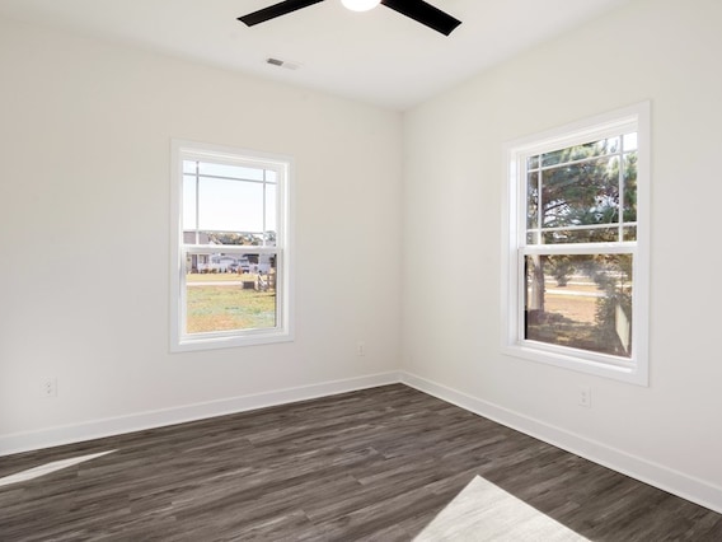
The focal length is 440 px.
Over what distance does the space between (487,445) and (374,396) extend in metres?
1.32

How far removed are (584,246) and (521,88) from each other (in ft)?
4.25

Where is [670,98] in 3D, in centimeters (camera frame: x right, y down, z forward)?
(174, -97, 250)

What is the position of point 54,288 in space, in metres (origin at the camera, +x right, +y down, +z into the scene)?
(-2.11, 0.12, 2.99)

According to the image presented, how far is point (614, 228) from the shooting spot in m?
2.88

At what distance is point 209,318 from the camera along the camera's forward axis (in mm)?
3682

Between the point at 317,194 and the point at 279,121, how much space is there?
718 millimetres

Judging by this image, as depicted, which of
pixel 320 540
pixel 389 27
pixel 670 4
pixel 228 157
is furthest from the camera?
pixel 228 157

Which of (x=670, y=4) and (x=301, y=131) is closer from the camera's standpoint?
(x=670, y=4)

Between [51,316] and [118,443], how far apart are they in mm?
995

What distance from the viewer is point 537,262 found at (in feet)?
11.2

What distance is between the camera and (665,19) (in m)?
2.52

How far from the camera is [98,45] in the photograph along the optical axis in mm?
3121

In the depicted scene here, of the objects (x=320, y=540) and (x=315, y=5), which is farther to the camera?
(x=315, y=5)

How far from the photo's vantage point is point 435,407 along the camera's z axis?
3.85 meters

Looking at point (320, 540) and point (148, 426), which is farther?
point (148, 426)

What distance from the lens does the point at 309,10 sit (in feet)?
9.09

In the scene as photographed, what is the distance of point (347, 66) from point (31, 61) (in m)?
2.22

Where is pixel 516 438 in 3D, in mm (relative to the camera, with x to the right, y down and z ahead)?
(1128, 1213, 3203)

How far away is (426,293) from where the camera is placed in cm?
433

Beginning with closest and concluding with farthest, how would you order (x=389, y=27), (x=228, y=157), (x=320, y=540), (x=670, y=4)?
(x=320, y=540), (x=670, y=4), (x=389, y=27), (x=228, y=157)

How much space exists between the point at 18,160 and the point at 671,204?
406 centimetres

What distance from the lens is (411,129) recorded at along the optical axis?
4516 millimetres
